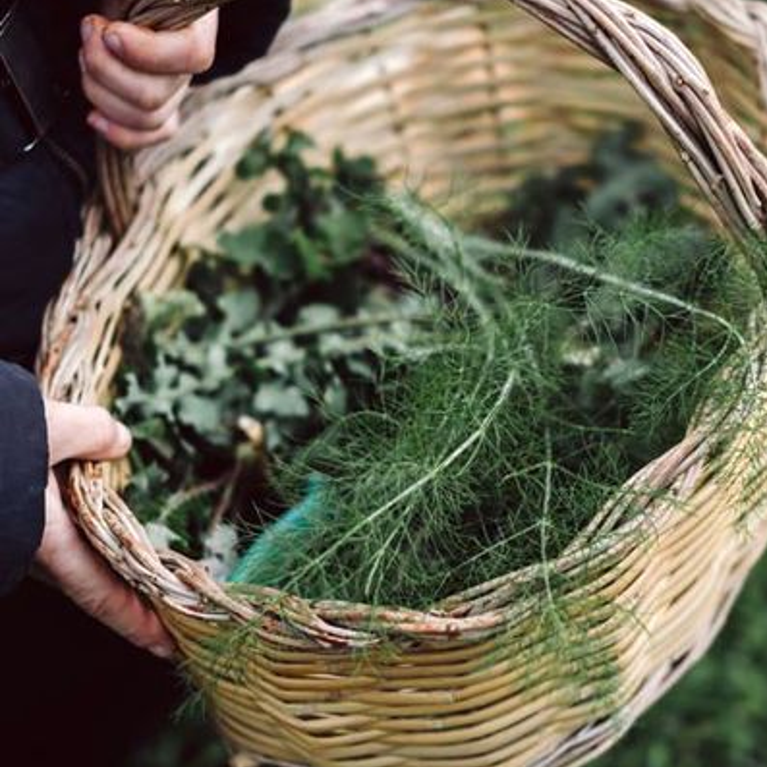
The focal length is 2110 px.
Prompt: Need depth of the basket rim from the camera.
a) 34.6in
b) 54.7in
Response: a)

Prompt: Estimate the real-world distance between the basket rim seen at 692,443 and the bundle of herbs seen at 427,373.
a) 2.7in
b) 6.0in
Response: b)

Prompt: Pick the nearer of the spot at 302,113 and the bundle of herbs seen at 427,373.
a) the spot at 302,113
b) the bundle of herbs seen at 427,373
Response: b)

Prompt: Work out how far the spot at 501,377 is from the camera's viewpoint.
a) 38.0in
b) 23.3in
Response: a)

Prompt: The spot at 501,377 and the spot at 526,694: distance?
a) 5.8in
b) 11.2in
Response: a)

